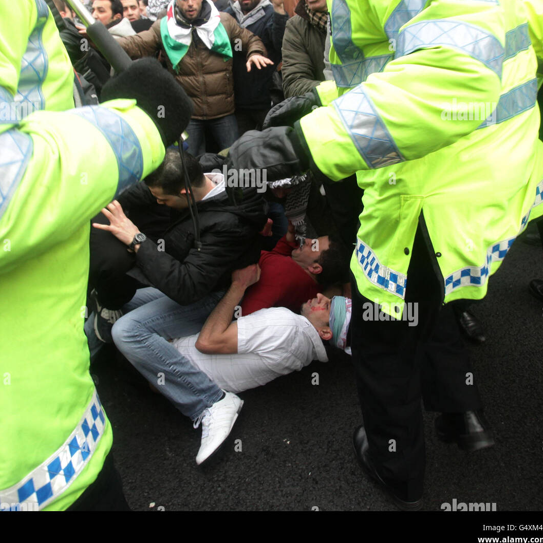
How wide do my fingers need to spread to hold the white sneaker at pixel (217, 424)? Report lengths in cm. 10.7 cm
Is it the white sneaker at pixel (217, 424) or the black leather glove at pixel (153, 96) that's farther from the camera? the white sneaker
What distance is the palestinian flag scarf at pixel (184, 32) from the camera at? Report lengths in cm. 308.2 cm
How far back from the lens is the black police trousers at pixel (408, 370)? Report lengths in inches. 55.9 in
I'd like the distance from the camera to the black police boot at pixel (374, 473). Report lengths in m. 1.647 m
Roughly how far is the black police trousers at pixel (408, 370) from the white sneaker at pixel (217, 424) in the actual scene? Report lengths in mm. 688 mm
